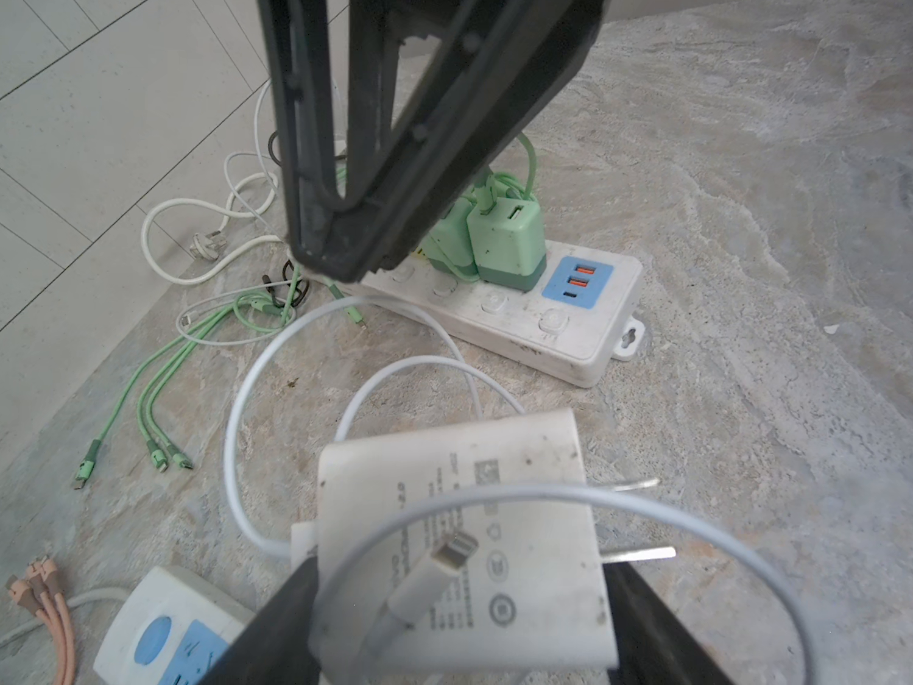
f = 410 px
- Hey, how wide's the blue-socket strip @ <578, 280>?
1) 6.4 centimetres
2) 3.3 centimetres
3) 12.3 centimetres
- 2) 3.3 centimetres
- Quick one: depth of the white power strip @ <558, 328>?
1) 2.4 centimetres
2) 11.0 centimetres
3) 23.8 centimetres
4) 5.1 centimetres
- 3) 23.8 centimetres
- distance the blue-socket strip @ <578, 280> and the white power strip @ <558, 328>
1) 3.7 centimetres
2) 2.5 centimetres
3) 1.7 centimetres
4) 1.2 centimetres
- 1) 3.7 centimetres
